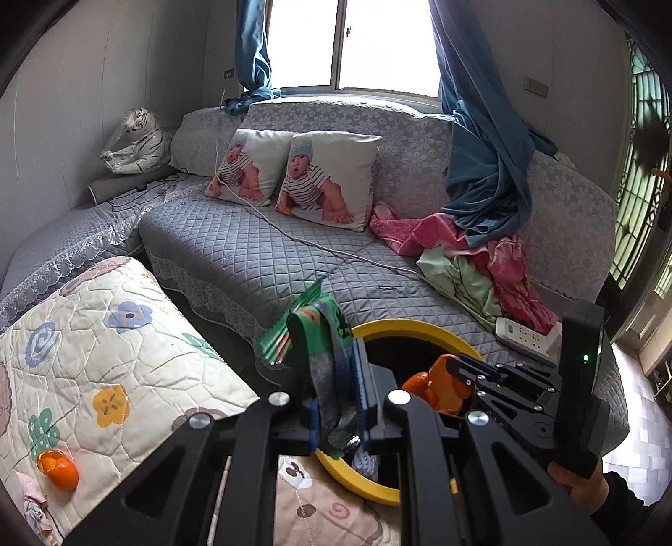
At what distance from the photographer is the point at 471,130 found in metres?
0.71

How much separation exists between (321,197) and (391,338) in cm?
66.8

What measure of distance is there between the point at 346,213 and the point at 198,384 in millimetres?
767

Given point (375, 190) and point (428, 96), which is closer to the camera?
point (375, 190)

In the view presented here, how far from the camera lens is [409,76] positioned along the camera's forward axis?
109.3 cm

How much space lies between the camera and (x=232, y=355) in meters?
0.90

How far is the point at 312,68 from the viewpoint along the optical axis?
1.27 metres

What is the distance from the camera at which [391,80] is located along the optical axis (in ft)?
3.79

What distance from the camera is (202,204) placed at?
101.6 centimetres

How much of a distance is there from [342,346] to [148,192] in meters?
1.69

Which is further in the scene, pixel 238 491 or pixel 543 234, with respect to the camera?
pixel 543 234

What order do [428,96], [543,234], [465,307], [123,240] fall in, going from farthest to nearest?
1. [428,96]
2. [123,240]
3. [543,234]
4. [465,307]

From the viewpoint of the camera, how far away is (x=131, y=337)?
27.0 centimetres

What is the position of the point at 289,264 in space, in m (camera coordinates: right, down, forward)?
(-0.125, -0.056, 0.676)

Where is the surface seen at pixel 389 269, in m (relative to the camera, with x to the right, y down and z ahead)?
(0.148, -0.047, 0.706)

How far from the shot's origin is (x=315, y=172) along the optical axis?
0.90 metres

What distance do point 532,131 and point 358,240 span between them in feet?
3.04

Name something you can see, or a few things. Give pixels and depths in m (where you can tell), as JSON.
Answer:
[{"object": "toy tiger", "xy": [135, 141]}, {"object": "white power strip", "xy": [529, 338], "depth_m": 0.479}, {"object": "grey quilted sofa", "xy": [269, 248], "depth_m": 0.739}, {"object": "green snack wrapper", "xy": [313, 332], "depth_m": 0.088}, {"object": "yellow-rimmed bin", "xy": [416, 326], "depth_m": 0.385}, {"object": "quilt", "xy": [105, 357]}]
